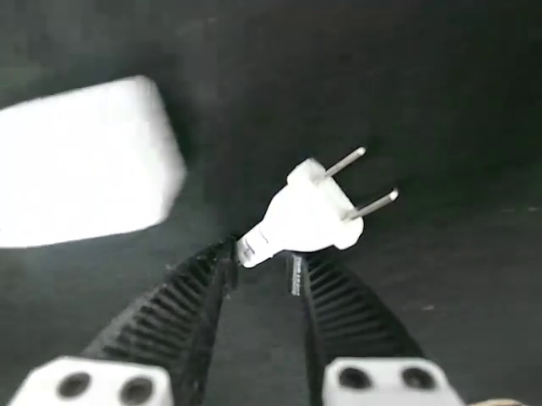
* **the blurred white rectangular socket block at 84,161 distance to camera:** 9.3 cm
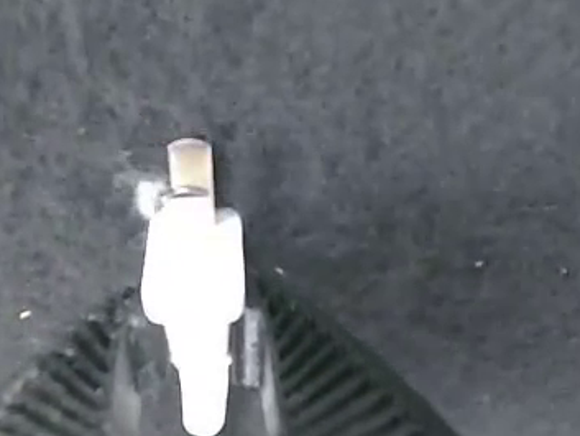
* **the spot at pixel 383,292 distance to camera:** 12.2 cm
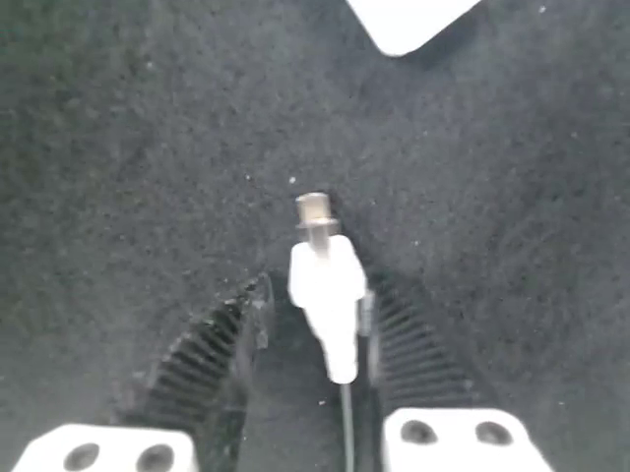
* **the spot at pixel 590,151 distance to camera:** 11.4 cm
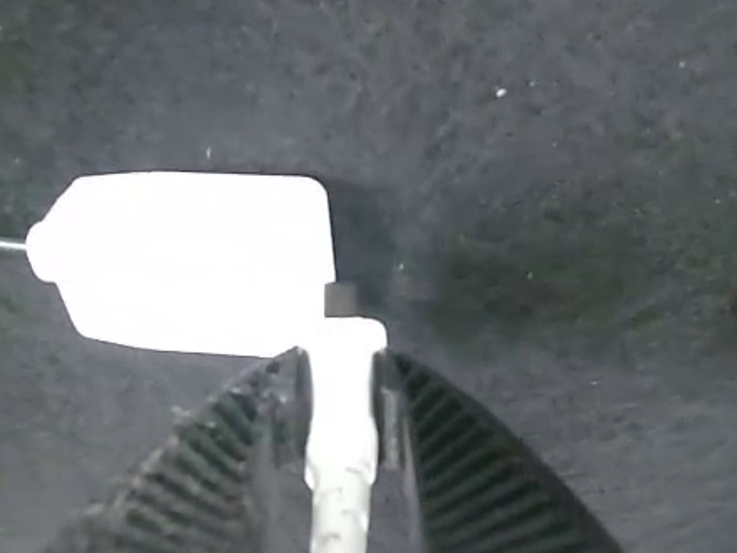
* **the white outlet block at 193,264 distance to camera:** 14.5 cm
